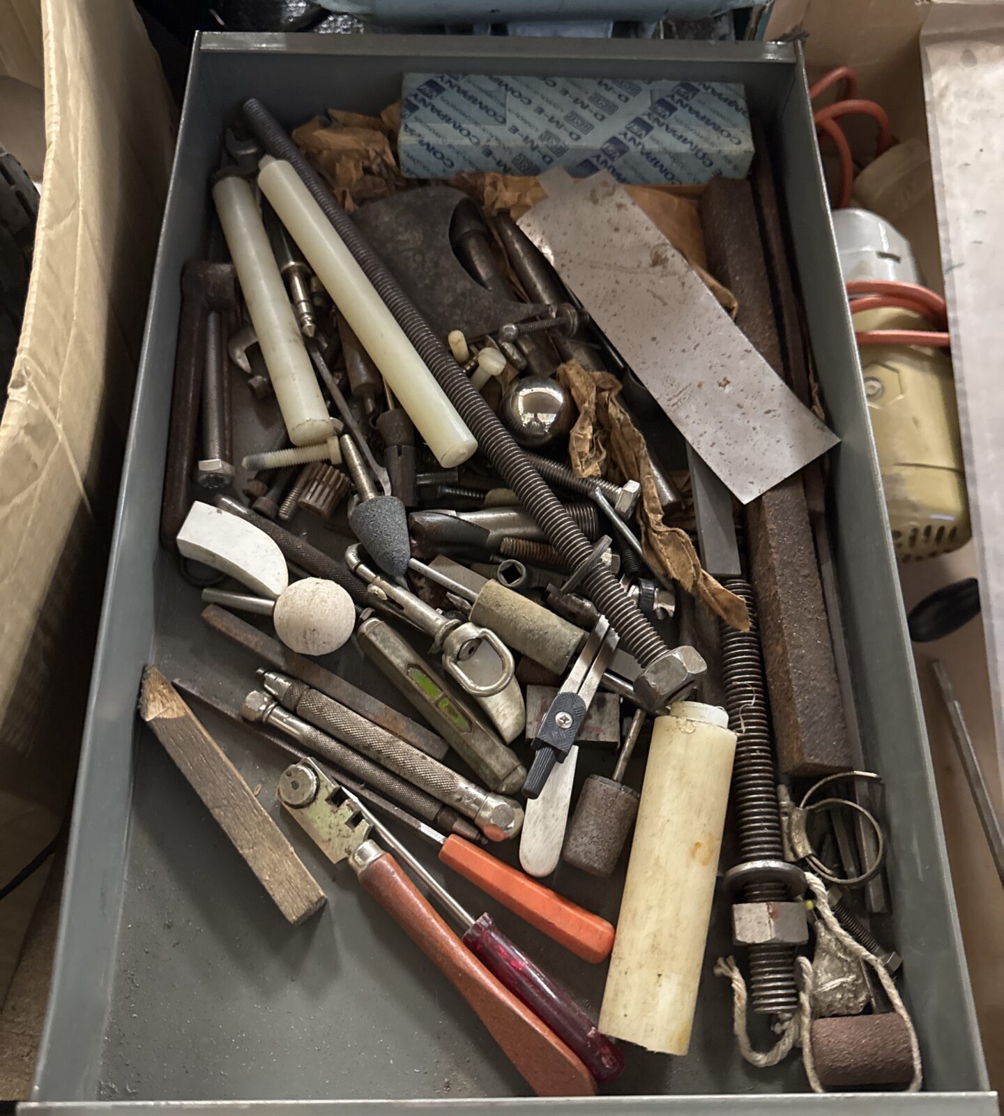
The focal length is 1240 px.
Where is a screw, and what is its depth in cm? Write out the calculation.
Pixel: (756, 795)
Edge pixels: (735, 577), (775, 1013)
Apparent span = √((775 - 735)² + (1013 - 577)²) = 438 px
Real span ≈ 14.9 cm
Distance = focal length · real span / apparent span = 1240 · 14.9 / 438 = 42.2 cm
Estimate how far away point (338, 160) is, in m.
0.517
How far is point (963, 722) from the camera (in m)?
0.505
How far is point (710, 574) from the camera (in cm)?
45.2
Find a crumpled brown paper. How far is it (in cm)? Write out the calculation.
Pixel: (379, 176)
Edge pixels: (293, 135), (701, 239)
Apparent span = √((701 - 293)² + (239 - 135)²) = 421 px
Real span ≈ 17.6 cm
Distance = focal length · real span / apparent span = 1240 · 17.6 / 421 = 51.8 cm
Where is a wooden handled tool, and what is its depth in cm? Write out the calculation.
Pixel: (429, 931)
Edge pixels: (287, 768), (579, 1096)
Apparent span = √((579 - 287)² + (1096 - 768)²) = 439 px
Real span ≈ 14.1 cm
Distance = focal length · real span / apparent span = 1240 · 14.1 / 439 = 39.8 cm
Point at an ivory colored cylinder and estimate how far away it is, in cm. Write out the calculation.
Pixel: (669, 879)
Edge pixels: (646, 1047), (700, 702)
Apparent span = √((700 - 646)² + (1047 - 702)²) = 349 px
Real span ≈ 11.2 cm
Distance = focal length · real span / apparent span = 1240 · 11.2 / 349 = 39.8 cm
